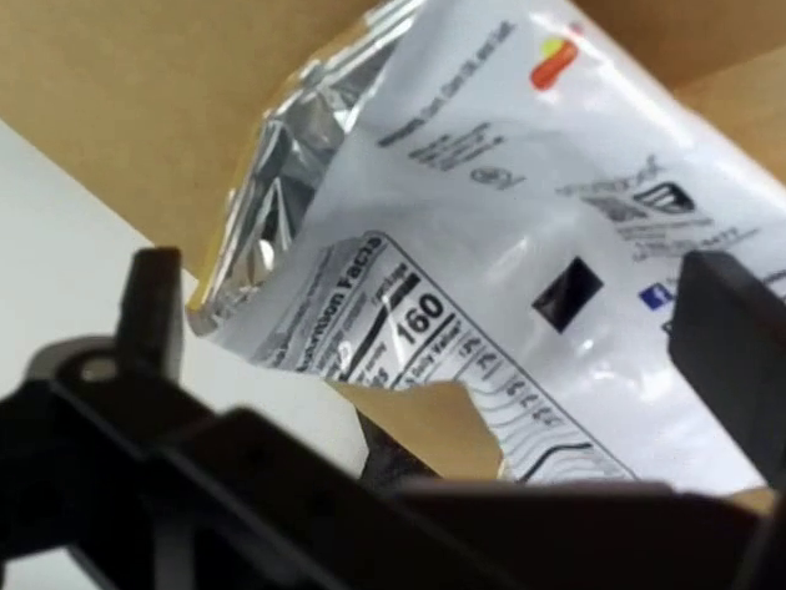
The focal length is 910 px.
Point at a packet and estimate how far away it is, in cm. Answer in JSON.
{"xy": [484, 191], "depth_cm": 17.6}
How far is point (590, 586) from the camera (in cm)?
8.3
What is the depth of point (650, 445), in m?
0.20
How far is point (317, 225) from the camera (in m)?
0.19
